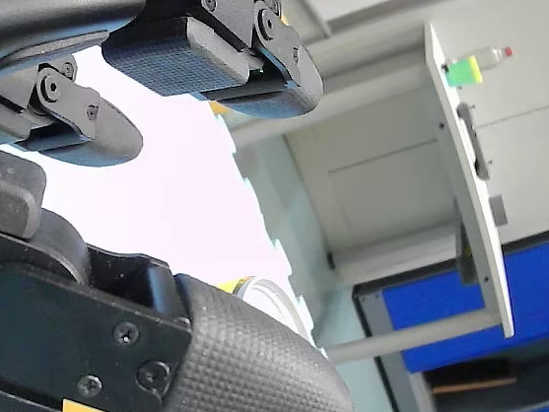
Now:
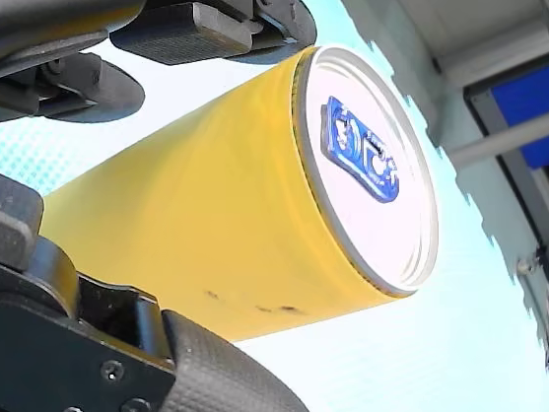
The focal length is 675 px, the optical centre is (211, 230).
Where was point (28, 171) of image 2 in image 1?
out of view
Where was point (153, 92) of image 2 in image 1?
hidden
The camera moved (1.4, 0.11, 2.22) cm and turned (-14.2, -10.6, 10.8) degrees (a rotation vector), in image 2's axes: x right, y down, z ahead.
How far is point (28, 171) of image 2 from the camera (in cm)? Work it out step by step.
In image 1: out of view, so can't triangulate
Depth by eye ≈ 20.0 cm
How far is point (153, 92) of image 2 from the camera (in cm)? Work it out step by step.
In image 1: hidden, so can't triangulate
Depth by eye ≈ 25.3 cm
